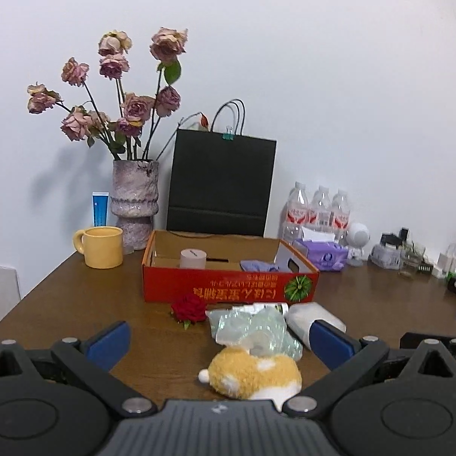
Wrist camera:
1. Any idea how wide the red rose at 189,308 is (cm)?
approximately 5.6 cm
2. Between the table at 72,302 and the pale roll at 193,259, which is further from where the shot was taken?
the pale roll
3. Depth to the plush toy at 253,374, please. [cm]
approximately 27.4 cm
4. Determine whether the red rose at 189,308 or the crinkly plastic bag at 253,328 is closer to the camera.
the crinkly plastic bag
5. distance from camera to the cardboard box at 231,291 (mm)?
approximately 501 mm
